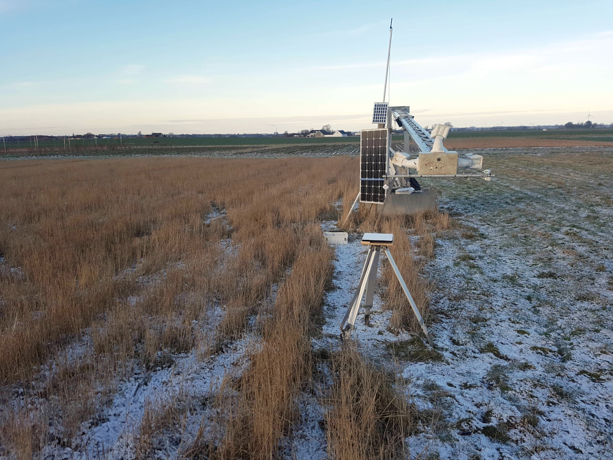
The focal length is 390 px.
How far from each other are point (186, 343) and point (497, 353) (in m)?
3.01

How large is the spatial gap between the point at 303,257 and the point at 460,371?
3003mm

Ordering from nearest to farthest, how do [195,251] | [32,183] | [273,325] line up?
1. [273,325]
2. [195,251]
3. [32,183]

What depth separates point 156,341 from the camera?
3.67 metres

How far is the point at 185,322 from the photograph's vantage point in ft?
13.5

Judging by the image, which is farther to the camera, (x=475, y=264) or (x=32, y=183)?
(x=32, y=183)

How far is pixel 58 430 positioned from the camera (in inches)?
103

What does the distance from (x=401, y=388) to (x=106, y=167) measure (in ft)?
81.2

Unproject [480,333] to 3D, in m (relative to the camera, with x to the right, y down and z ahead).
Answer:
(1.84, 1.09, 4.11)

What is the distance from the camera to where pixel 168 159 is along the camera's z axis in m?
32.0

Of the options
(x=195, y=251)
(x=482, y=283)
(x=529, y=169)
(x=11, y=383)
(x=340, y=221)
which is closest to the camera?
(x=11, y=383)

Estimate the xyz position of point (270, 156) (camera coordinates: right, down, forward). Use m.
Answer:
(-3.56, -7.28, 38.62)

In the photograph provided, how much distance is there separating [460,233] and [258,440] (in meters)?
6.96

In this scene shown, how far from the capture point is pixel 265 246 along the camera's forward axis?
6785mm

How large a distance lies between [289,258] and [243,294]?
5.49 feet

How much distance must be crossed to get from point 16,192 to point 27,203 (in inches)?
127

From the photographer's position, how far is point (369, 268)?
3.73 meters

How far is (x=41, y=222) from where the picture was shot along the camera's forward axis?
8.62 m

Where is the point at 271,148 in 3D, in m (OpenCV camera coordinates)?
(-5.13, -11.91, 56.56)

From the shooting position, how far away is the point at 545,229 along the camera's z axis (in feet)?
27.3

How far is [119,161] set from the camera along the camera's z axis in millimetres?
30203

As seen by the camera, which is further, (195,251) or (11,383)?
(195,251)

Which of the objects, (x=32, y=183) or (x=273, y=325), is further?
(x=32, y=183)
